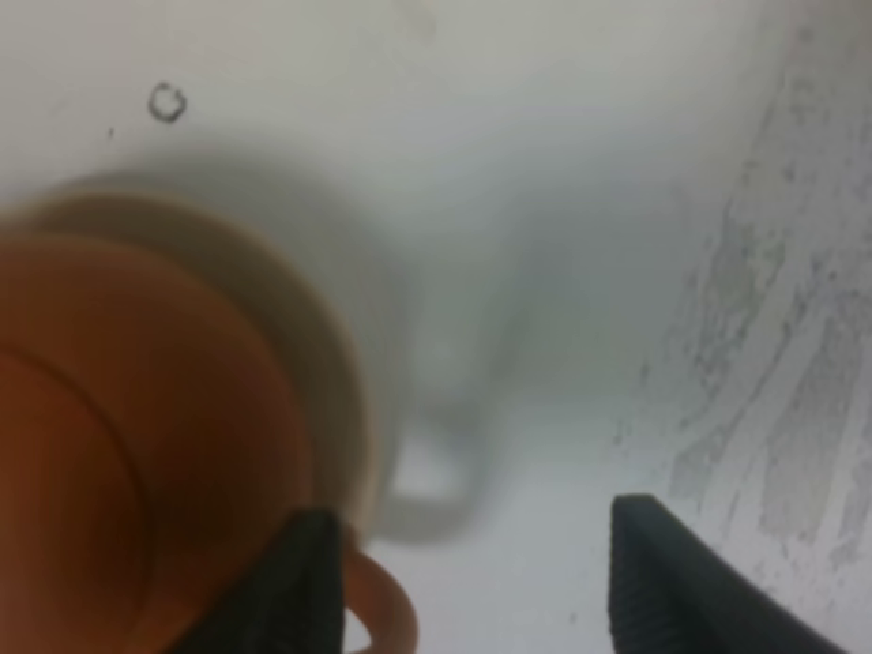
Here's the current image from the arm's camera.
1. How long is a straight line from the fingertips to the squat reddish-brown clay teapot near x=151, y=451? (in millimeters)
~48 millimetres
